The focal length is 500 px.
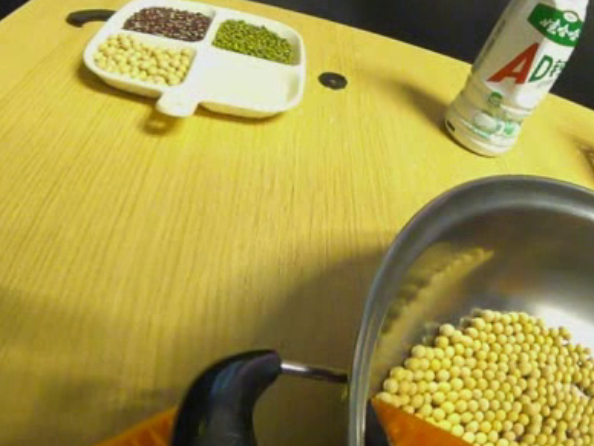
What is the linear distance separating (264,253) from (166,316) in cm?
6.2

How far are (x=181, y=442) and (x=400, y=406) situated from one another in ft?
0.36

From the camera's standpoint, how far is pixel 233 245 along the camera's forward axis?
0.23 metres

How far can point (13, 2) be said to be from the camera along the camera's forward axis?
1.469 ft

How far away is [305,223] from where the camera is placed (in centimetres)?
25.6

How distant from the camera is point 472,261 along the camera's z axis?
0.720 ft

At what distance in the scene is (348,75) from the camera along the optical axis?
1.344 ft

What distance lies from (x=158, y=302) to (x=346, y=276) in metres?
0.09

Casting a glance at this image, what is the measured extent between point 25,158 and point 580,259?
0.30m

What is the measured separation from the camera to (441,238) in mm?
194

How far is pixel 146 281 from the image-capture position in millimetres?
199

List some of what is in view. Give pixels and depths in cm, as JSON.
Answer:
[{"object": "soybeans", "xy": [522, 400], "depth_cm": 20.1}]

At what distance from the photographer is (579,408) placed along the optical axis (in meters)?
0.20

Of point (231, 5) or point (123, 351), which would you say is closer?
point (123, 351)

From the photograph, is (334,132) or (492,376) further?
(334,132)

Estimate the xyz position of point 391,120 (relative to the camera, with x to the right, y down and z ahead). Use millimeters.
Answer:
(74, -90, 370)

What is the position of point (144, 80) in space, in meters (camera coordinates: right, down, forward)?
(-0.094, -0.099, 0.280)
